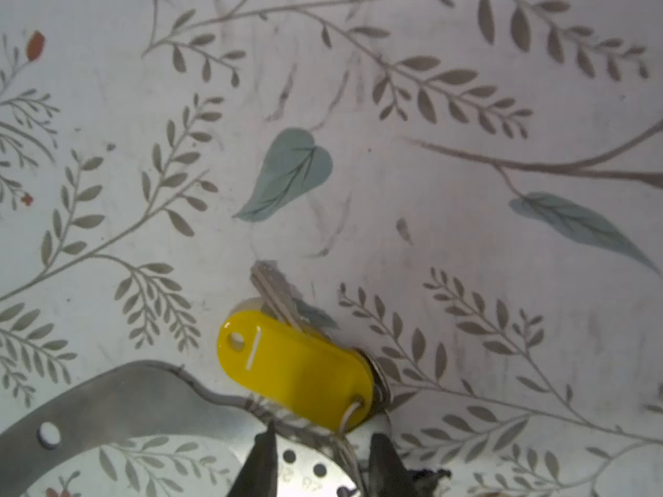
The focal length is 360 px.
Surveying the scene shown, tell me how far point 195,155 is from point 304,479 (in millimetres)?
99

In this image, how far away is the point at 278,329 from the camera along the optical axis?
0.104 metres

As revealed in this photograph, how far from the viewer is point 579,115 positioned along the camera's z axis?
0.309ft

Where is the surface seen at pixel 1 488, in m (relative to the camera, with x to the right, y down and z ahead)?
(-0.116, 0.079, 0.121)

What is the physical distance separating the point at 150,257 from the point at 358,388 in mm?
74

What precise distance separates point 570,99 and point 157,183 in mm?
118

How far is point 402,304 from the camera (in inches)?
4.02

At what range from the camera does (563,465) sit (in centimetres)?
10.0

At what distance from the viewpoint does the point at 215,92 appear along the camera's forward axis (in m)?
0.104

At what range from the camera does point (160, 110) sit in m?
0.106

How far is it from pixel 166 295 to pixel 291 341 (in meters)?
0.042

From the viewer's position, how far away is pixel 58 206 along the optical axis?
4.40 inches

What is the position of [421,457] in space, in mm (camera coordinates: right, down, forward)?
(26, 58, 104)

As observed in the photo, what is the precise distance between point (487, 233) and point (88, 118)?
0.406ft

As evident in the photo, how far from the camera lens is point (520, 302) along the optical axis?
99mm

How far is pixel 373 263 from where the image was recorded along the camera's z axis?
0.336ft

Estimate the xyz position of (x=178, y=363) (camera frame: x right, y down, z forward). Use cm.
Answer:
(-4.9, 3.4, 11.1)

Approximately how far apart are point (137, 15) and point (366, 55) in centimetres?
7.0
